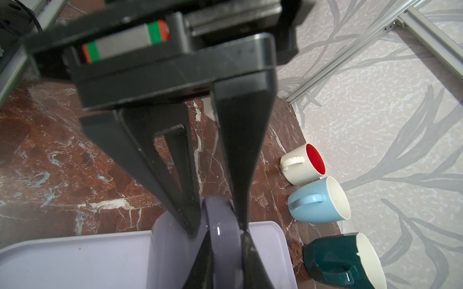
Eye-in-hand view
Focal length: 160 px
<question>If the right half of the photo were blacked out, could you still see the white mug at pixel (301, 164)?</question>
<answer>No.</answer>
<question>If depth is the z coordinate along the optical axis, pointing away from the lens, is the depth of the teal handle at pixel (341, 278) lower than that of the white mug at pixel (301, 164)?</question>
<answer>Yes.</answer>
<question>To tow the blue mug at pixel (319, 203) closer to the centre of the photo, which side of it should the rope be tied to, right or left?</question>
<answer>Left.</answer>
